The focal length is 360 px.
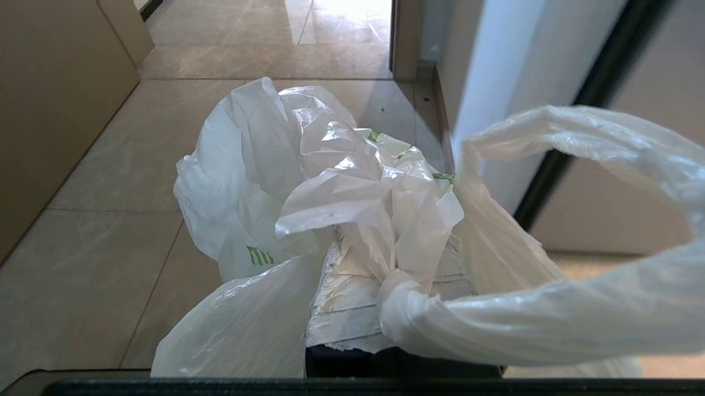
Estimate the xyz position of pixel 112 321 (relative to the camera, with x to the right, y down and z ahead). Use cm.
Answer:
(-51.7, 26.3, 75.8)

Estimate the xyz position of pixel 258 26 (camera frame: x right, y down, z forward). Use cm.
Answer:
(-42.2, -76.3, 156.6)

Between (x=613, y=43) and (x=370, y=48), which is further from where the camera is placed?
(x=370, y=48)

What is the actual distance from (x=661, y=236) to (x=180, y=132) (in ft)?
4.271

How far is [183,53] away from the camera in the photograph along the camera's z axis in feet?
4.741

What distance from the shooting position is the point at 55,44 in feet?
3.221

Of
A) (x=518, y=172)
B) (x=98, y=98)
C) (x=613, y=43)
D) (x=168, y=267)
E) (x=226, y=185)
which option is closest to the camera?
(x=226, y=185)

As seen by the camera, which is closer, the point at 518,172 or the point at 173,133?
the point at 518,172

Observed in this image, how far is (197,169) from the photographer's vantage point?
0.683ft

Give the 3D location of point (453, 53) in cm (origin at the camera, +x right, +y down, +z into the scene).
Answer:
(27.0, -39.6, 95.9)

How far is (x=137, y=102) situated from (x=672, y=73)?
1.424 metres

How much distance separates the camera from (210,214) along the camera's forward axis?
8.20 inches

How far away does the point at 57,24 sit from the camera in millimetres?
985

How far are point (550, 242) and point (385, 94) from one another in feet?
2.338

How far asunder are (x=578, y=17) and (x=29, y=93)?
1.212 meters

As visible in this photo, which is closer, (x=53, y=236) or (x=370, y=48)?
(x=53, y=236)

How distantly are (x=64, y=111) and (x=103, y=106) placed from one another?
151 millimetres

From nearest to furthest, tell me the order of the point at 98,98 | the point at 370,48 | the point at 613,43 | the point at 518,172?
the point at 613,43, the point at 518,172, the point at 98,98, the point at 370,48

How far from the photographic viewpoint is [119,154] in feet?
3.557

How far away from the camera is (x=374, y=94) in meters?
1.223

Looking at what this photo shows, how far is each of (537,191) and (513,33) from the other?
0.301m

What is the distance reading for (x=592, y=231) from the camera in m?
0.742

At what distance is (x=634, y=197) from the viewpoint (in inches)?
25.73
